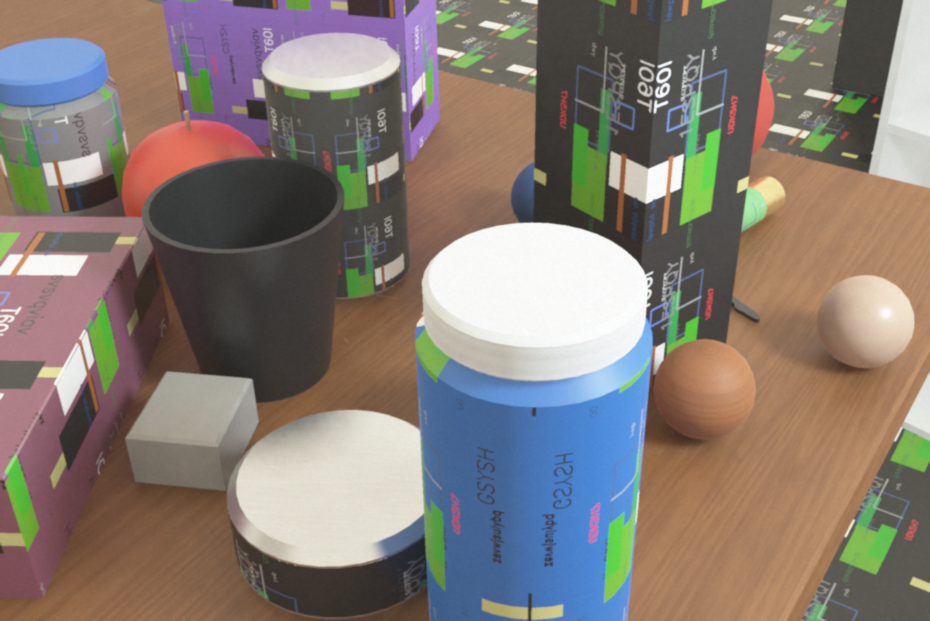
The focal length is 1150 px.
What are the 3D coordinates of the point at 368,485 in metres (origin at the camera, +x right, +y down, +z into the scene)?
(-0.036, 0.065, 0.426)

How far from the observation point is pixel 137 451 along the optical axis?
469 millimetres

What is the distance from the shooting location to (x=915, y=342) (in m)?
0.554

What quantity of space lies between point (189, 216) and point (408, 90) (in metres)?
0.212

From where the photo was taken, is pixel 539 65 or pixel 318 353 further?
pixel 318 353

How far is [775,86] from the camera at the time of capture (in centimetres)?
298.4

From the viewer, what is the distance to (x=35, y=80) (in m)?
0.587

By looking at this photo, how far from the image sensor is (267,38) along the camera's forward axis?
700 millimetres

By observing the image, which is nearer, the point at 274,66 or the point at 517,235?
the point at 517,235

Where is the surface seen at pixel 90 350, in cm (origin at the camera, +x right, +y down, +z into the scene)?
(-15.4, 1.6, 47.2)

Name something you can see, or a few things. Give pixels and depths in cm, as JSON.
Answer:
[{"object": "ball", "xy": [704, 389], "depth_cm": 47.1}]

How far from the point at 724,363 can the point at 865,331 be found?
0.081 meters

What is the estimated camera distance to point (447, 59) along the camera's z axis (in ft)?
10.416

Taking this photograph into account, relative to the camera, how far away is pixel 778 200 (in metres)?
0.647

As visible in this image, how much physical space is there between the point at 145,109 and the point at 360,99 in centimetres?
32.1

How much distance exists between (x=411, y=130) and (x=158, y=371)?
0.247 m

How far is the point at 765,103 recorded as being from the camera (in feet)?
2.188

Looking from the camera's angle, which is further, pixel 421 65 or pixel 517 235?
pixel 421 65
